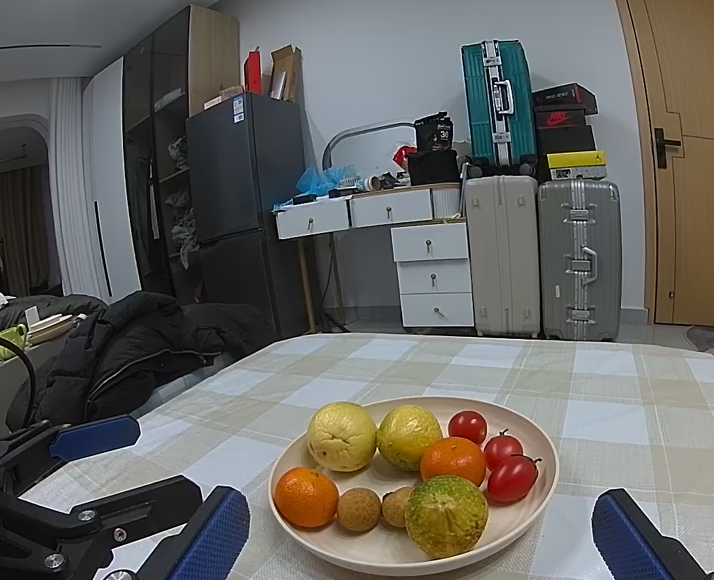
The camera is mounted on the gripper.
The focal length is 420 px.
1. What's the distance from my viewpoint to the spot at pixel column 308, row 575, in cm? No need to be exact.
In this image, the depth of the spot at pixel column 308, row 575 is roughly 20 centimeters.
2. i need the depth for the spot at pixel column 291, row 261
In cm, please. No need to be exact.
The camera sees the spot at pixel column 291, row 261 at a depth of 247 centimeters.
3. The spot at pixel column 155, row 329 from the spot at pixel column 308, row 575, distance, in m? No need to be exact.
A string stretched from the spot at pixel column 155, row 329 to the spot at pixel column 308, row 575 would measure 0.81 meters.
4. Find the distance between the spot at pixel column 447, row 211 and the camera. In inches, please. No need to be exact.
Seen from the camera, the spot at pixel column 447, row 211 lies at a depth of 77 inches.
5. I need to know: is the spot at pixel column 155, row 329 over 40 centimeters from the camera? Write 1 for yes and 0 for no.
1
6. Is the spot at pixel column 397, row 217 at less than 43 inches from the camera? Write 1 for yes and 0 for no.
0
